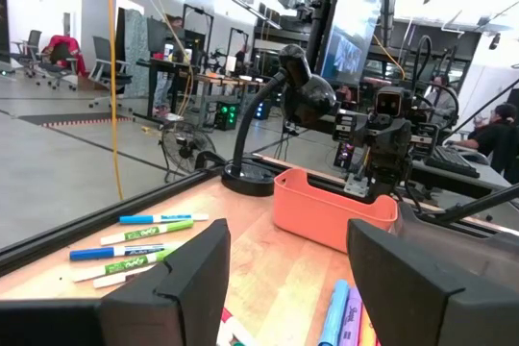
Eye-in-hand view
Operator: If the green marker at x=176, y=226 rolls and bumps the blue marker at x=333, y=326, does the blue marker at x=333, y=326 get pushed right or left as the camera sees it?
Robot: right
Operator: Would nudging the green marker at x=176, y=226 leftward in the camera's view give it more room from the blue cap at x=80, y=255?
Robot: no
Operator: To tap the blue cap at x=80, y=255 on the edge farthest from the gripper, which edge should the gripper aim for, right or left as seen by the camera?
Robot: left
